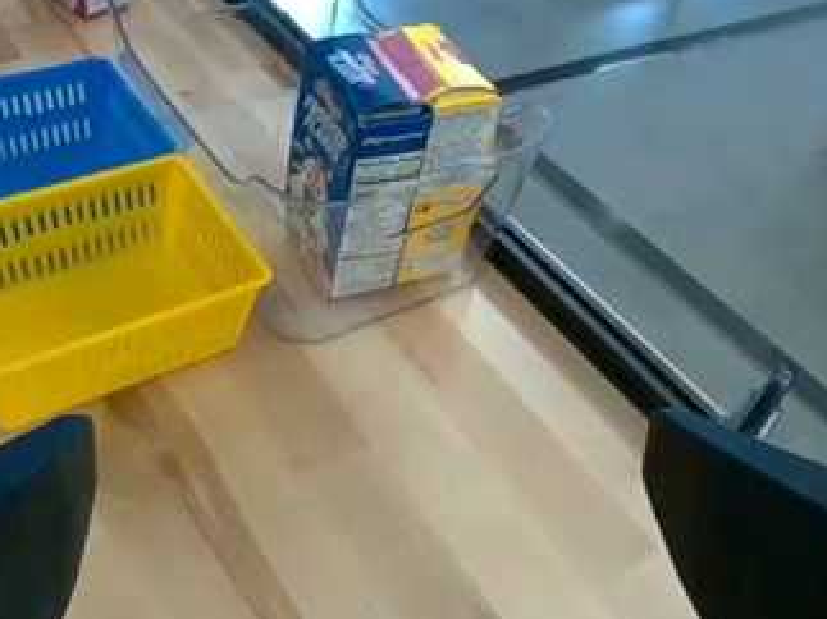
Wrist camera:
Could you tell me how long the blue cereal box at column 359, row 111 is in the real world, in cm? Reply in plain English.
I'd say 13.4 centimeters.
From where this photo was taken, how far away is the yellow tray at column 93, row 277, in cm? Reply in plain English.
Its depth is about 46.8 centimeters.
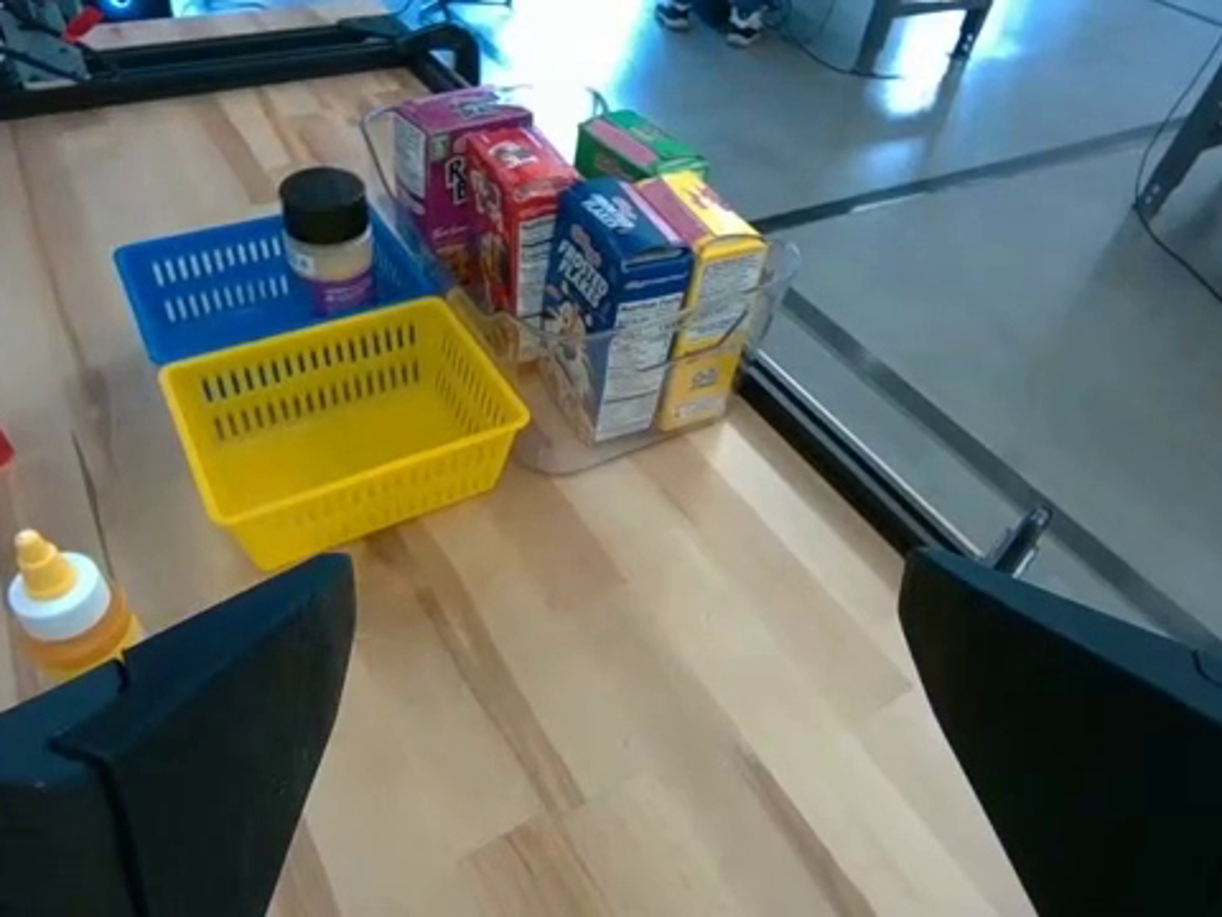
Could you tell me how long the jar at column 324, row 192 is in the real world, in cm? Reply in plain English.
I'd say 7.5 centimeters.
From where this photo was taken, how far away is the blue basket at column 210, row 284, in cm? Reply in plain English.
Its depth is about 50.1 centimeters.
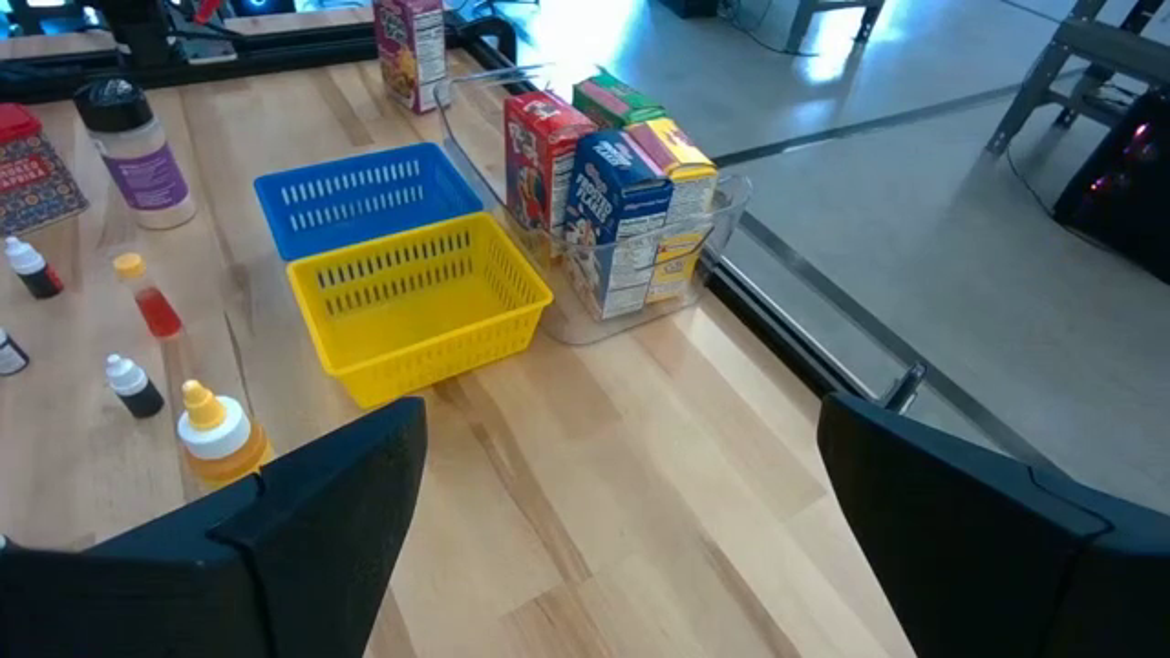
From where this photo was taken, how far away is the green box at column 607, row 99, in cm? Reply in plain English.
Its depth is about 46.4 centimeters.
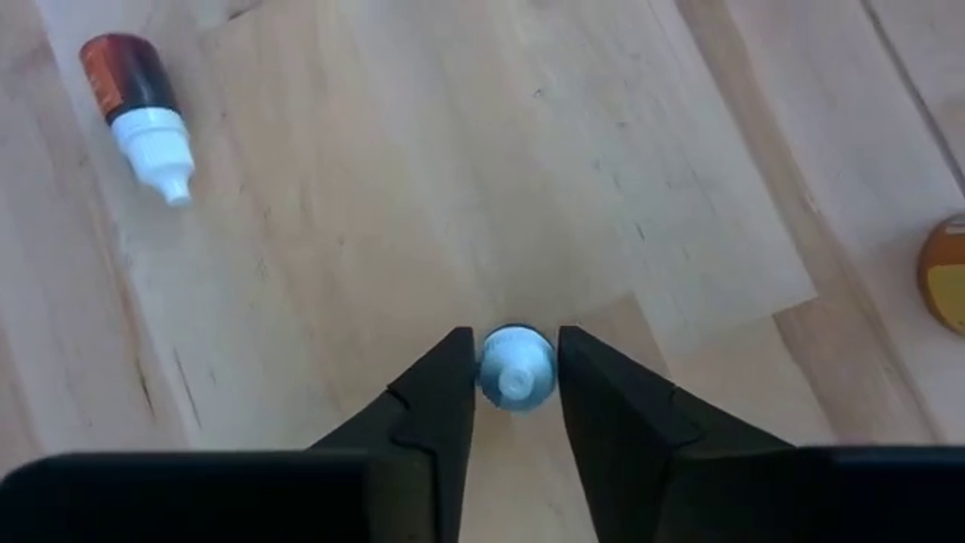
From where this photo was taken, how far away is the small white-capped bottle at column 118, row 55, in cm? Reply in plain English.
Its depth is about 13.4 centimeters.
